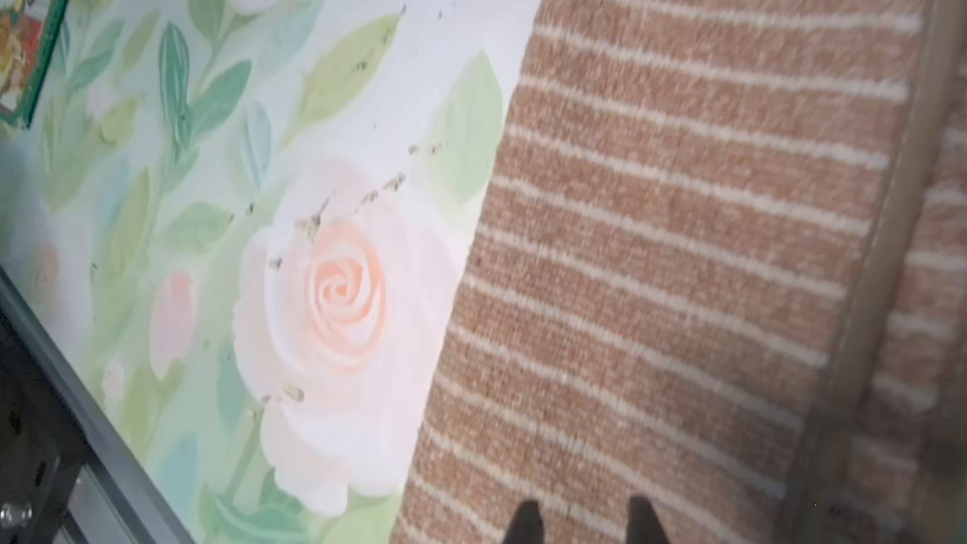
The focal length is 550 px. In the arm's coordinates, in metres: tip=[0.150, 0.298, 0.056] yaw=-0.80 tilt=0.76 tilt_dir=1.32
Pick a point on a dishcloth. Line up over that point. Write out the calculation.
Dishcloth: pixel (694, 138)
Going straight down, the gripper lands at: (657, 449)
Error right in the image ~ 0.012 m
Error up in the image ~ 0.074 m
Image right, in the arm's axes = (cos(yaw), sin(yaw)) = (cos(-0.80), sin(-0.80)) = (0.697, -0.717)
Image up, in the arm's axes = (-sin(yaw), cos(yaw)) = (0.717, 0.697)
Move = error right * image right + error up * image up = 0.012 * (0.697, -0.717) + 0.074 * (0.717, 0.697) = (0.061, 0.043) m
Goal = tip + move = (0.150, 0.298) + (0.061, 0.043) = (0.211, 0.341) m
Length of the move = sqrt(0.061**2 + 0.043**2) = 0.075 m
Lined up before moving (within 0.02 m)? 0.075 >= 0.02, so no
